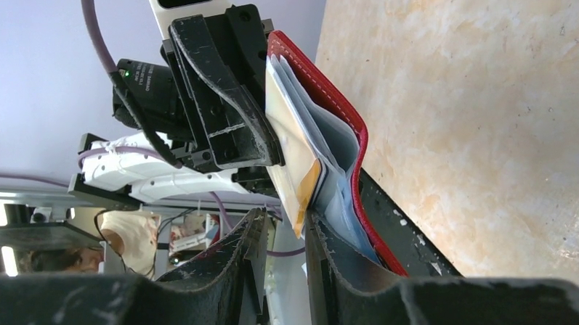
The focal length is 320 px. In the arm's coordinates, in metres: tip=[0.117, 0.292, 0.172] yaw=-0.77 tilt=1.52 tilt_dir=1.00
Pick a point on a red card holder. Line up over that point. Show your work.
Red card holder: at (325, 95)
Where the gripper would land: (547, 237)
Gap right in the image ~ 0.051 m, after correcting for the viewing angle (in raw pixels, the point is left of the landing spot)
Gap up in the image ~ 0.029 m
Image right, in the arm's axes = (cos(yaw), sin(yaw)) = (cos(-0.77), sin(-0.77)) = (0.718, -0.696)
Image up, in the arm's axes = (-sin(yaw), cos(yaw)) = (0.696, 0.718)
Move = gap right * image right + gap up * image up = 0.051 * (0.718, -0.696) + 0.029 * (0.696, 0.718) = (0.057, -0.015) m
Goal = tip + move = (0.117, 0.292) + (0.057, -0.015) = (0.174, 0.277) m
Length of the move = sqrt(0.057**2 + (-0.015)**2) = 0.059 m
Lined up already (within 0.02 m)? 0.059 >= 0.02, so no
